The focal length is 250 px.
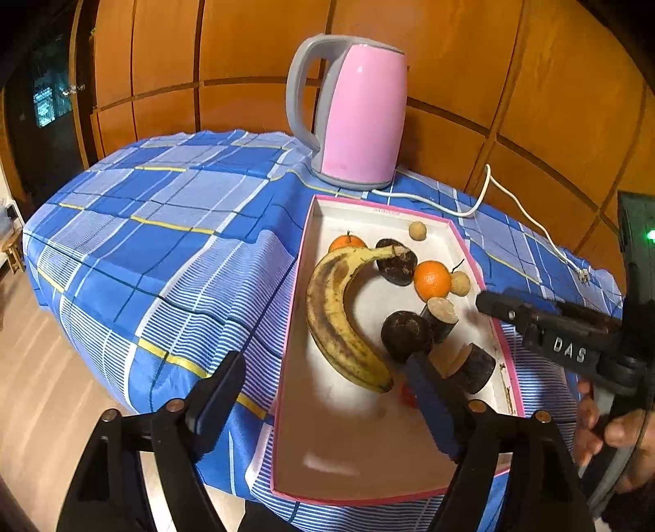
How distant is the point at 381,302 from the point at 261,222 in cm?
15.2

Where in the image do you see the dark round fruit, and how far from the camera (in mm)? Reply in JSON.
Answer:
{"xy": [405, 336], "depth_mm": 181}

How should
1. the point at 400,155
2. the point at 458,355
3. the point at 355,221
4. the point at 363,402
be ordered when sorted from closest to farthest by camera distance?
the point at 363,402 < the point at 458,355 < the point at 355,221 < the point at 400,155

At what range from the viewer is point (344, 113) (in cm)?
29.4

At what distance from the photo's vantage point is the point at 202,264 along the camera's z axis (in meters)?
0.24

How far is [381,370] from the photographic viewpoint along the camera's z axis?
0.521 ft

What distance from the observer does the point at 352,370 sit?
0.16m

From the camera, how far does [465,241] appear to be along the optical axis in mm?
328

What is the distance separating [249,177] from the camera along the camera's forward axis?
377mm

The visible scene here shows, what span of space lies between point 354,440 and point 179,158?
0.59 metres

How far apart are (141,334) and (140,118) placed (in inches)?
37.06

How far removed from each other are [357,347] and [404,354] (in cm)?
4.0

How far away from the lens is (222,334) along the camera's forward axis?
0.17 meters

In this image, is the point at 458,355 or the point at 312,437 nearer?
the point at 312,437

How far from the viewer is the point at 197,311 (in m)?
0.20

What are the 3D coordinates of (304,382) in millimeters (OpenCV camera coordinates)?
(-15, 70, 172)

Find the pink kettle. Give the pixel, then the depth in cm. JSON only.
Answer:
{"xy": [360, 114], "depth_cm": 29.0}

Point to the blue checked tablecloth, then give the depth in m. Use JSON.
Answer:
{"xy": [143, 245], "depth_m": 0.250}

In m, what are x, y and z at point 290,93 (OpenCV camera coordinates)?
(-0.048, -0.259, 0.265)

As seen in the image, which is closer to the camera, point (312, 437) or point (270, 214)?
point (312, 437)
